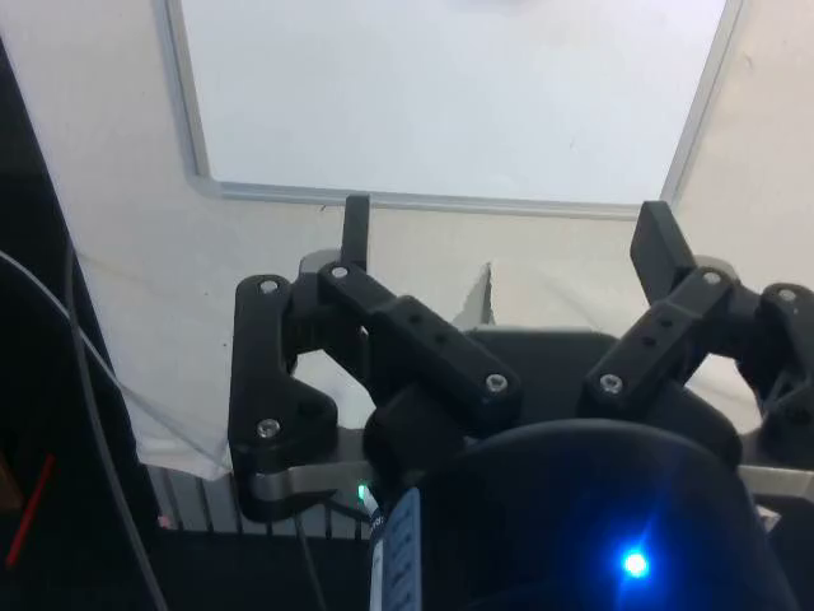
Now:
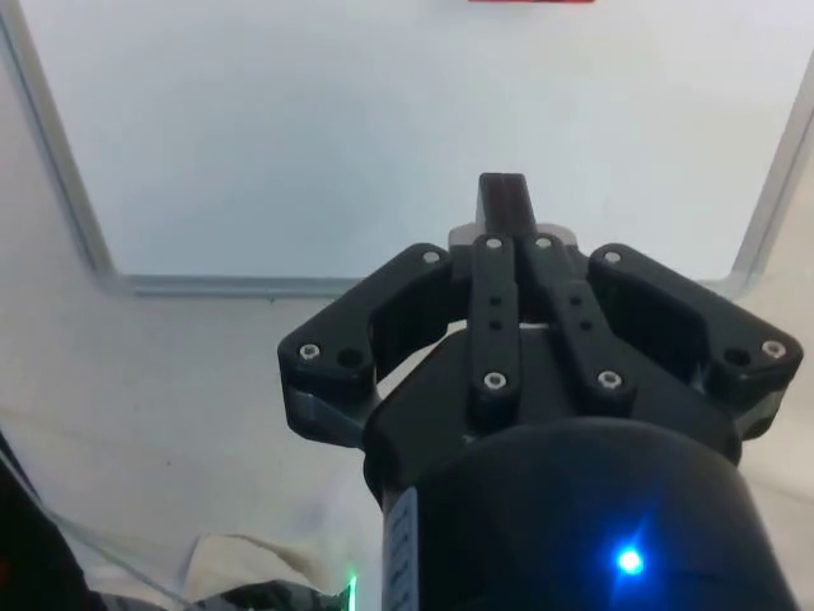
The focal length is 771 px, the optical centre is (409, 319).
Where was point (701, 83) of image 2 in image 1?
[640, 52]
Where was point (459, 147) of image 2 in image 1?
[472, 90]
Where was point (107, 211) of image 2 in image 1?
[212, 129]
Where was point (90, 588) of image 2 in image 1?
[140, 461]
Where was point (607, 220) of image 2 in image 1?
[574, 151]
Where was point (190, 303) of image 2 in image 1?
[262, 206]
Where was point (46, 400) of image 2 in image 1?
[137, 284]
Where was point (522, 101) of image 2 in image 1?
[518, 59]
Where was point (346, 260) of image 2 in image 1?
[383, 175]
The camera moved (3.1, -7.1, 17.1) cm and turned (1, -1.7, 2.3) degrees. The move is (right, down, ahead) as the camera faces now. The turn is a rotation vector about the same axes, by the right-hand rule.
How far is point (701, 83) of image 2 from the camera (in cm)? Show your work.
Same point in image 1: (640, 52)
Lens distortion: small
Without the rotation = (640, 52) rotated by (-1, 1.7, -2.3) degrees = (653, 55)
Shift in x = 653 - 701 = -48 px
Pixels from centre = 653 - 409 = 244 px
Depth = (focal length * move right - pixels from centre * move ahead) / shift = (771 * 3.1 - 244 * 17.1) / (-48) = (2390.1 - 4172.4) / (-48) = -1782.3 / (-48) = 37.1 cm
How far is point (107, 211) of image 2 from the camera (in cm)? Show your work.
Same point in image 1: (212, 129)
Lens distortion: small
Without the rotation = (212, 129) rotated by (-1, 1.7, -2.3) degrees = (230, 152)
Shift in x = 230 - 107 = 123 px
Pixels from centre = 230 - 409 = -179 px
Depth = (focal length * move right - pixels from centre * move ahead) / shift = (771 * 3.1 - (-179) * 17.1) / 123 = (2390.1 - (-3060.9)) / 123 = 5451 / 123 = 44.3 cm
